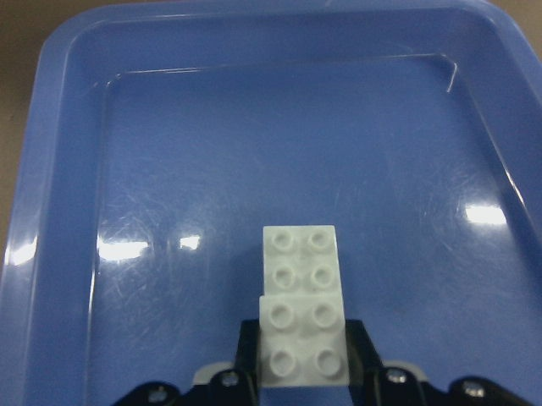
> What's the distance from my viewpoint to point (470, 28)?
approximately 23.7 cm
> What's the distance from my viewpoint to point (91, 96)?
approximately 21.7 cm
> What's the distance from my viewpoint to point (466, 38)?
approximately 24.0 cm
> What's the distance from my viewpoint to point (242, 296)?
approximately 17.8 cm
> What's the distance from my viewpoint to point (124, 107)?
approximately 22.5 cm
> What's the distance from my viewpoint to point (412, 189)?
approximately 20.8 cm
